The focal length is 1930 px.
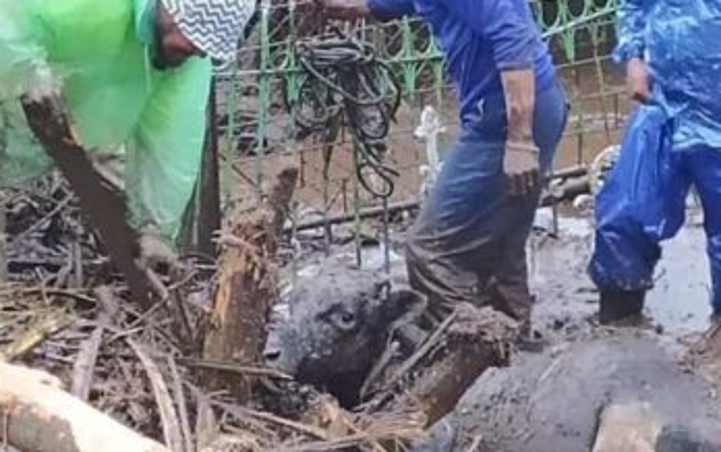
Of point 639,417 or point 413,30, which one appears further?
point 413,30

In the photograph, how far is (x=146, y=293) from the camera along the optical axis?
5173 mm

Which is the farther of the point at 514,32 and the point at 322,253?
the point at 322,253

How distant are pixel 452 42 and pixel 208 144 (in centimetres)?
97

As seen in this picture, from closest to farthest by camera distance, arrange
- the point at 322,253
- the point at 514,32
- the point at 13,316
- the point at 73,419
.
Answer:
the point at 73,419 < the point at 13,316 < the point at 514,32 < the point at 322,253

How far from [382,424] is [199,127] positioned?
112 cm

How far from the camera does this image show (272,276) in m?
4.93

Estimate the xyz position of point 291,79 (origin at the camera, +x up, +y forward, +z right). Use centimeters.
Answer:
(56, 742, -27)

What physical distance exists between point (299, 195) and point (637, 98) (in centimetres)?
195

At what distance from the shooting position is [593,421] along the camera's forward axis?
18.0 ft

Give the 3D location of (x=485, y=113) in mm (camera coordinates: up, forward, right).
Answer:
(365, 6238, 406)

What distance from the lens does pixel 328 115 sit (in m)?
7.48

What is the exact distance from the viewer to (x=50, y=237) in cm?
606

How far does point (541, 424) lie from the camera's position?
5556 millimetres

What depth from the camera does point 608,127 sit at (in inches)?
349

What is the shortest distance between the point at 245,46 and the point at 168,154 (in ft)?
6.31

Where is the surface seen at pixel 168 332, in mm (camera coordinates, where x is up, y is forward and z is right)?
(-275, 4982, -493)

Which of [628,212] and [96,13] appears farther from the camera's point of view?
[628,212]

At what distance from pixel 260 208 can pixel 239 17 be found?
60 cm

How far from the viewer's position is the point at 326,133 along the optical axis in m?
7.50

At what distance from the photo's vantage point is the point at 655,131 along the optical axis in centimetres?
659

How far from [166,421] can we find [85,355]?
41 cm

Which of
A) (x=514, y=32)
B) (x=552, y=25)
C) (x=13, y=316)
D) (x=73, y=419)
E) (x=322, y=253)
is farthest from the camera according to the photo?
(x=552, y=25)
